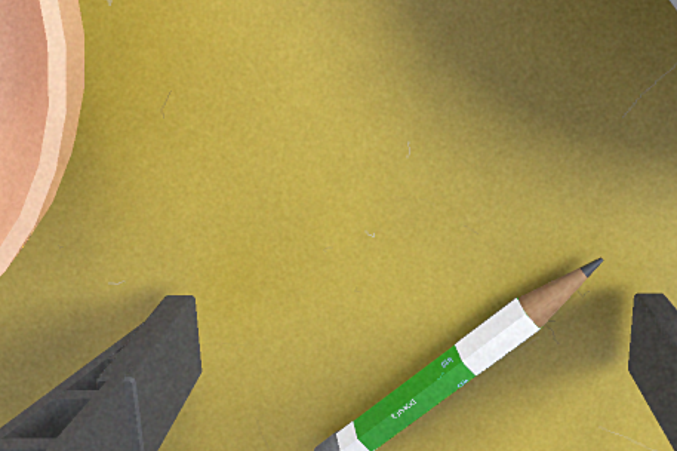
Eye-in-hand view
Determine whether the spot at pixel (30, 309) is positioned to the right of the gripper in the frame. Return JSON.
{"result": false}
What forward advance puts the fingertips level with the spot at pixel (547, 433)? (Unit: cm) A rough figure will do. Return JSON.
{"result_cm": 1}
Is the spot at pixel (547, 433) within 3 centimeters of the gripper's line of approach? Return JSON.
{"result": false}
